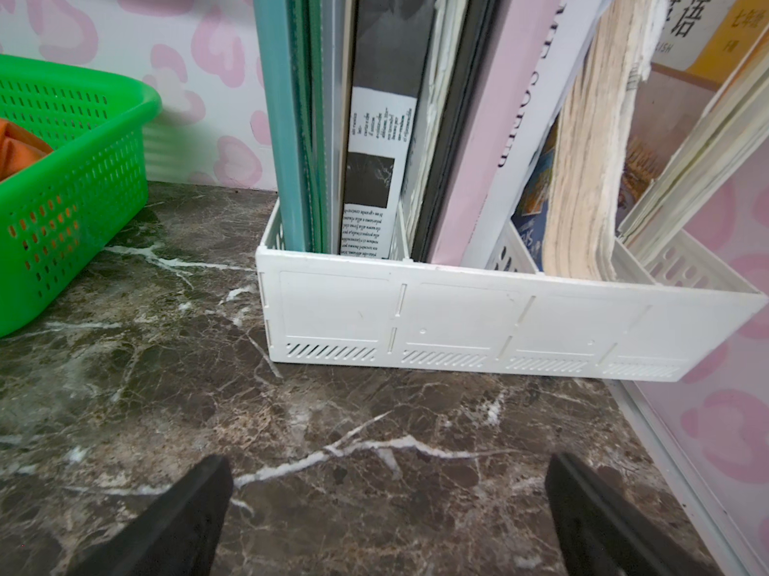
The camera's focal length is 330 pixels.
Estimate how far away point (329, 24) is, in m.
0.123
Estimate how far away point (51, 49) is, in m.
0.328
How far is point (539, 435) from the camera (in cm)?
22.3
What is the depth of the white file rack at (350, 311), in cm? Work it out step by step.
Physical span: about 32.4 cm
Opposite edges: (259, 283), (754, 314)
Span in the image = sqrt((754 - 259)^2 + (314 - 283)^2) = 496 px
Distance = focal length * physical span / span in the image = 330 * 32.4 / 496 = 21.6 cm
